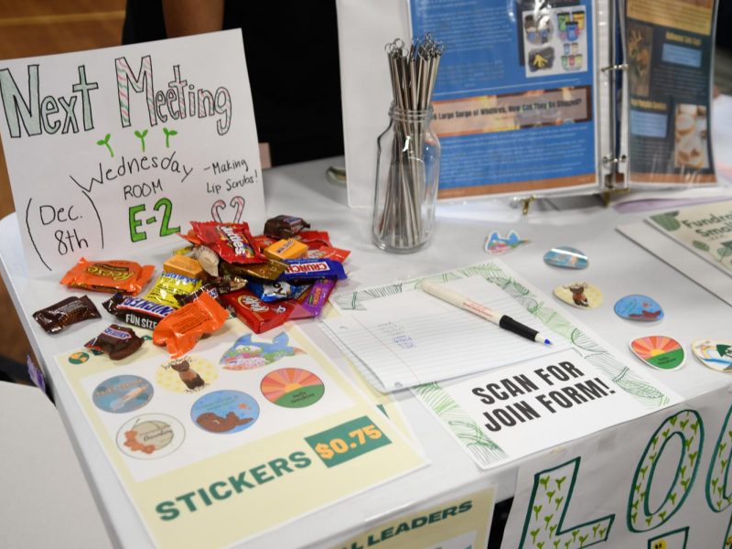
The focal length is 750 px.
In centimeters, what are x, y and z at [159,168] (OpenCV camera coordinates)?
(-28, -15, 103)

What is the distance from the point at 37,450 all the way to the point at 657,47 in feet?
3.72

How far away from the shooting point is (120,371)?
0.82 m

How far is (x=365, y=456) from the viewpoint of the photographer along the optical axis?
730mm

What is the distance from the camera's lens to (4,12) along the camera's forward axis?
4.69 metres

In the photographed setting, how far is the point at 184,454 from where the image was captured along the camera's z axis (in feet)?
2.36

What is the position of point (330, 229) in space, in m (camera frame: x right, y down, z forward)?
(-0.05, -0.07, 1.15)

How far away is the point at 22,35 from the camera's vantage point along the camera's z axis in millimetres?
4293

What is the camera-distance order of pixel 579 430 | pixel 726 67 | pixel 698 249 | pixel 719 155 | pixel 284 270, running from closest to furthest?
pixel 579 430 < pixel 284 270 < pixel 698 249 < pixel 719 155 < pixel 726 67

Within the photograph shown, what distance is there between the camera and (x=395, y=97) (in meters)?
1.00

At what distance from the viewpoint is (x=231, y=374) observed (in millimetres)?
824

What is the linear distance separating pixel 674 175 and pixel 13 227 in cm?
106

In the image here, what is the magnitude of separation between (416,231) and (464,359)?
270 mm

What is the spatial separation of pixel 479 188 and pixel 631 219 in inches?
9.9

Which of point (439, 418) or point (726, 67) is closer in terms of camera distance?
point (439, 418)

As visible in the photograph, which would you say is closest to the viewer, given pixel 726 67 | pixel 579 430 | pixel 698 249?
pixel 579 430

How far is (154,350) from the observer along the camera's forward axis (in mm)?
856

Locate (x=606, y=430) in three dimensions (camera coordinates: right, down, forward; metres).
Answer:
(0.25, 0.16, 0.79)

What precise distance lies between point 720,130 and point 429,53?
84 cm

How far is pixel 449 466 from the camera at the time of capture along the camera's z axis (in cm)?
73

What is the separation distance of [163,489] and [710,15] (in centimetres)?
115

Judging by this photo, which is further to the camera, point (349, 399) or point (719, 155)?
point (719, 155)

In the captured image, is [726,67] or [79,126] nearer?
[79,126]
